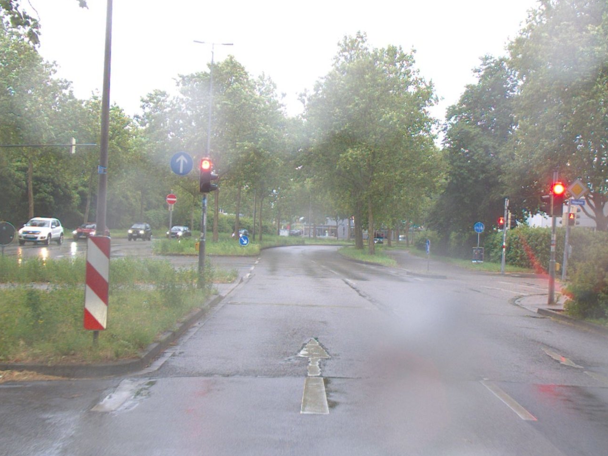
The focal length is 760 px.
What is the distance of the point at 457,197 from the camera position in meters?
57.1

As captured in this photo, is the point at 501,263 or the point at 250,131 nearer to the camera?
the point at 501,263

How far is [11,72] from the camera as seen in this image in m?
47.7

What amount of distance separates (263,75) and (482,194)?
24185 mm

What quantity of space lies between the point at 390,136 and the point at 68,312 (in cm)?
4138

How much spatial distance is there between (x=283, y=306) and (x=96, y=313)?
7.55 metres

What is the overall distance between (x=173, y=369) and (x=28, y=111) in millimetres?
42994

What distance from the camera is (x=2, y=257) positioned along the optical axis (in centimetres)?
2258

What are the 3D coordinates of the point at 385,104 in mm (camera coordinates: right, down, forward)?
(5919, -8510, 55294)

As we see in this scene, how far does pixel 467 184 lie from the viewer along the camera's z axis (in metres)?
54.7

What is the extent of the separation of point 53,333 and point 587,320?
34.2 ft

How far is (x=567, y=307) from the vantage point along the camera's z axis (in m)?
16.2

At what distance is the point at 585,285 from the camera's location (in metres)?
15.5

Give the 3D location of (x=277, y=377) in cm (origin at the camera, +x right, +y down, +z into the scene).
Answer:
(-28, 153, 821)

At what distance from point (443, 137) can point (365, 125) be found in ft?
20.4

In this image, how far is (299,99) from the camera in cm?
5161

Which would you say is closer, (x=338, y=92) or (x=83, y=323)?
(x=83, y=323)

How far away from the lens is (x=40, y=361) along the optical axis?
27.4 ft

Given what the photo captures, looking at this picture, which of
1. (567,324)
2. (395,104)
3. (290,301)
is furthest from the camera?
(395,104)

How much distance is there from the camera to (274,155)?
187 ft

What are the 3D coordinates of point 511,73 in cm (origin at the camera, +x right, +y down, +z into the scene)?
(1617, -1150, 5894)

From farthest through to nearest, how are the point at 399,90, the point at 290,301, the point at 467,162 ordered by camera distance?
the point at 467,162 → the point at 399,90 → the point at 290,301

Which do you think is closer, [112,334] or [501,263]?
[112,334]
